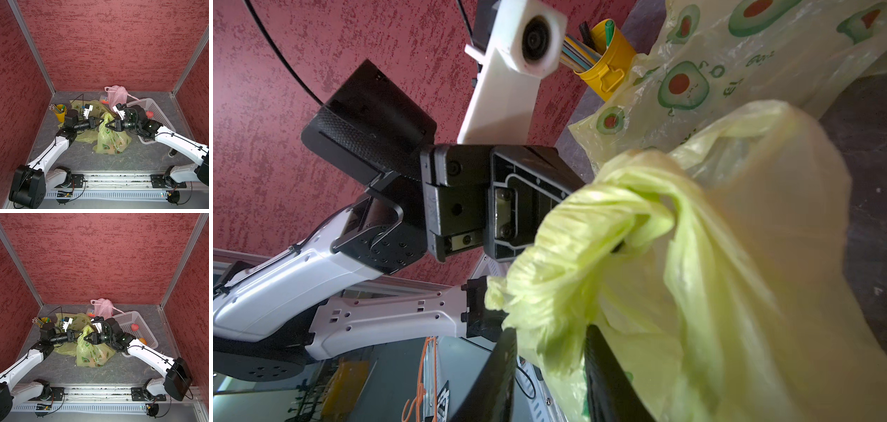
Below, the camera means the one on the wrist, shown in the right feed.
the point at (518, 270) range from camera (inches)	3
the point at (596, 212) range from camera (inches)	3
the point at (304, 27) range from camera (inches)	15
the point at (507, 75) range from camera (inches)	5
the point at (710, 41) range from camera (inches)	12
the point at (587, 372) range from camera (inches)	3
